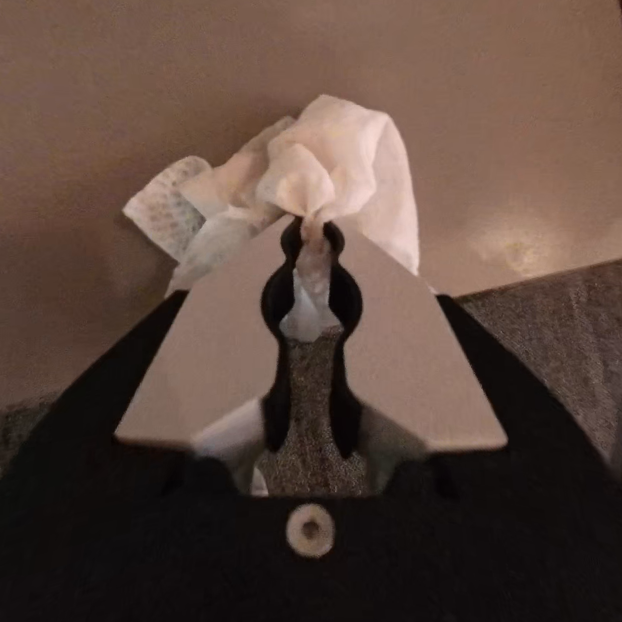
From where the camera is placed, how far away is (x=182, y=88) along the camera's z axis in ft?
0.493

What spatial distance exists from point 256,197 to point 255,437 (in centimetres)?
8.4

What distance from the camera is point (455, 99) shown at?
0.152m

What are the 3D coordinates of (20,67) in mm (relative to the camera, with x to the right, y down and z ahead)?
(-116, -98, 149)

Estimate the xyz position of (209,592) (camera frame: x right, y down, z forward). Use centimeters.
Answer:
(-1.1, 3.0, 5.0)

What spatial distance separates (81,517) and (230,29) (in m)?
0.167

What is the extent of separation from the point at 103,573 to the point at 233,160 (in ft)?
0.402

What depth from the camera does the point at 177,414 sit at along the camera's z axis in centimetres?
7.1

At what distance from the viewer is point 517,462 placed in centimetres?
6.5

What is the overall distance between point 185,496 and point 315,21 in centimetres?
16.8

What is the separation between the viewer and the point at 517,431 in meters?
0.069

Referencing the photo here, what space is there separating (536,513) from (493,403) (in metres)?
0.017

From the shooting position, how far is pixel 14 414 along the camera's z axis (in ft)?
2.900

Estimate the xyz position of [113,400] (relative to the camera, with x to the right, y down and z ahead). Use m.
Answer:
(-0.034, 0.014, 0.073)

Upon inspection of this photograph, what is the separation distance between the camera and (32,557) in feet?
0.184

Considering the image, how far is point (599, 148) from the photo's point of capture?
156 millimetres

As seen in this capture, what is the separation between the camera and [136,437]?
68mm
